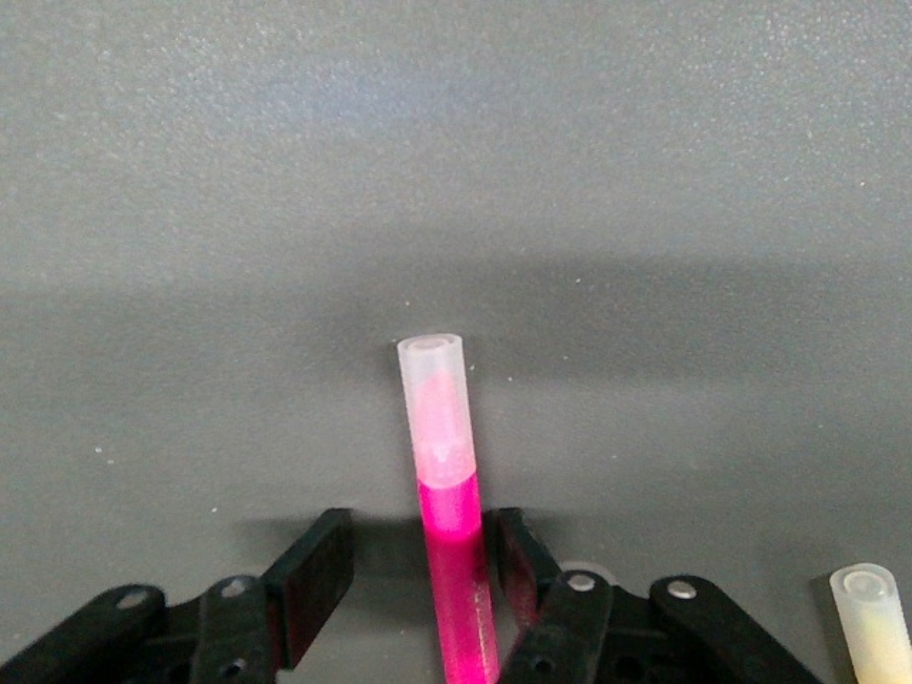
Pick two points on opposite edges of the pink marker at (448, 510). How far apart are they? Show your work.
Actual size: about 1.5 cm
Opposite edges: (422, 513), (478, 507)
Apparent size = sqrt((478 - 422)^2 + (513 - 507)^2) = 56 px
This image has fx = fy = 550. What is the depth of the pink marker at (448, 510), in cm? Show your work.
Depth = focal length * actual size / apparent size = 550 * 1.5 / 56 = 14.7 cm
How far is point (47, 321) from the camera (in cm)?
13.8
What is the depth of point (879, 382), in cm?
14.4
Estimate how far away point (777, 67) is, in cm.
12.3
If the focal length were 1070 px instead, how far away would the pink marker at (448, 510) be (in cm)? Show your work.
Depth = focal length * actual size / apparent size = 1070 * 1.5 / 56 = 28.7 cm
